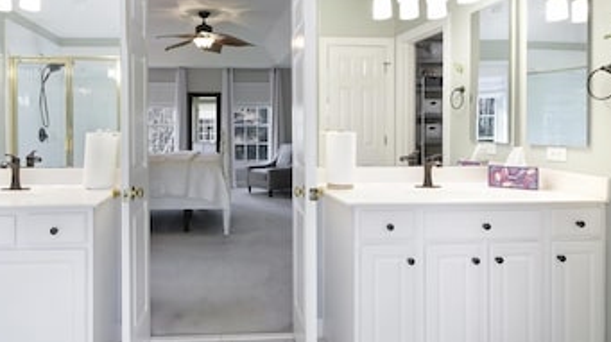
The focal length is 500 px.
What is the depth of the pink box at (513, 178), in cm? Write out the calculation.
Opposite edges: (487, 175), (539, 179)
Real span ≈ 28.9 cm
Apparent span = √((539 − 487)² + (179 − 175)²) = 52 px
Distance = focal length × real span / apparent span = 500 × 28.9 / 52 = 277.9 cm
